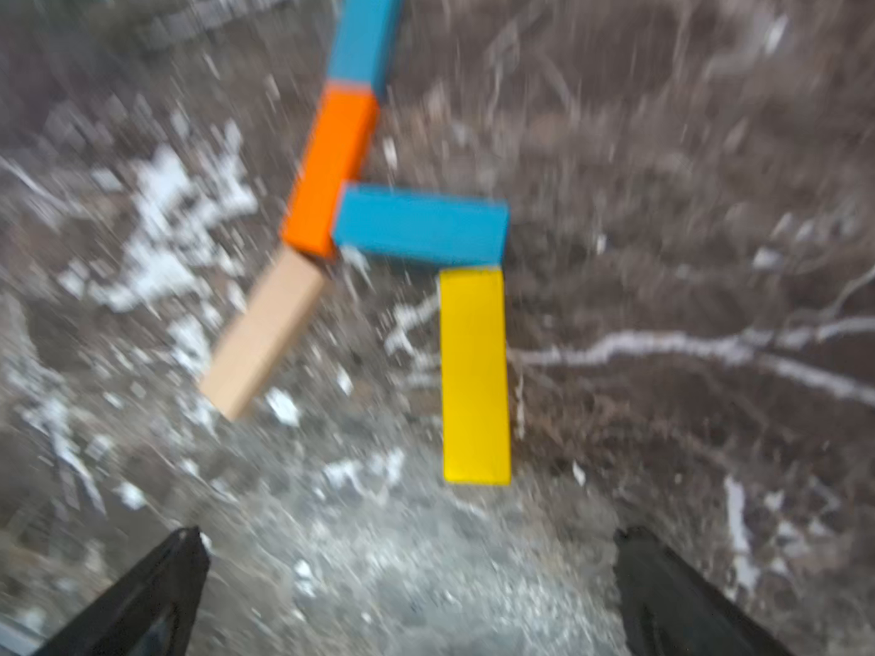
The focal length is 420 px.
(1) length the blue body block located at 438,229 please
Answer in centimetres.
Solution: 8.8cm
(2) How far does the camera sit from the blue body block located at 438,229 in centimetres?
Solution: 20.9cm
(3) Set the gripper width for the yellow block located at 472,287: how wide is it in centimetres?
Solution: 2.9cm
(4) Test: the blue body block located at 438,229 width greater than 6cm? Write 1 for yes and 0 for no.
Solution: 0
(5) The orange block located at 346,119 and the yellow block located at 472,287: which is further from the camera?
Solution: the orange block
